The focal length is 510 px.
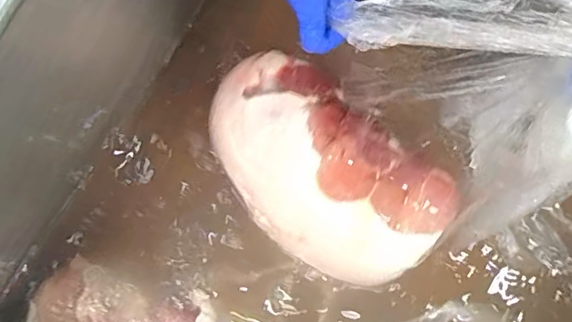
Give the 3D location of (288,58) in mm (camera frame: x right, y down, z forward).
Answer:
(3, -117, 586)

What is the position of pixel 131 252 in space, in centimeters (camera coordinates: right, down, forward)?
(-18.1, 10.7, 59.7)

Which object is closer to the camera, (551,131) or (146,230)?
(551,131)

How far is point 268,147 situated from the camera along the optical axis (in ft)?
1.832

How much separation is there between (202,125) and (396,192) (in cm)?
25.6

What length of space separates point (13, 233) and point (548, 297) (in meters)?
0.634

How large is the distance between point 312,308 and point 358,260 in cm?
9.8

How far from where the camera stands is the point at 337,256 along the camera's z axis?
554mm

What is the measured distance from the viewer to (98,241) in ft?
1.976

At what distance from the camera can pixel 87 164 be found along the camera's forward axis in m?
0.600

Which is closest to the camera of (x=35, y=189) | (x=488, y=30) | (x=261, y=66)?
(x=488, y=30)

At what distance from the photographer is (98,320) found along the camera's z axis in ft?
1.941

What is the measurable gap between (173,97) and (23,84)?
0.732ft

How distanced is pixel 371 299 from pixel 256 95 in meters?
0.275

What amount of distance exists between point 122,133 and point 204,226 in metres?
0.148

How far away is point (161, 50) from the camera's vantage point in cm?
62.1

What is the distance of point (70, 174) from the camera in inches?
23.19

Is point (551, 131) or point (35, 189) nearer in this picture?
point (551, 131)

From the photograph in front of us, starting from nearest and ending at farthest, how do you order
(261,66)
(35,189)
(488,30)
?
1. (488,30)
2. (35,189)
3. (261,66)

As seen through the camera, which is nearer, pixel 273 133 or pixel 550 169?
pixel 550 169

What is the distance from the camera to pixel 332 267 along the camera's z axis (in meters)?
0.563

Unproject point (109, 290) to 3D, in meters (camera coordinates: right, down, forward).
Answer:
(-0.206, 0.150, 0.594)

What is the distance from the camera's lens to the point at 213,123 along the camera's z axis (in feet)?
2.010
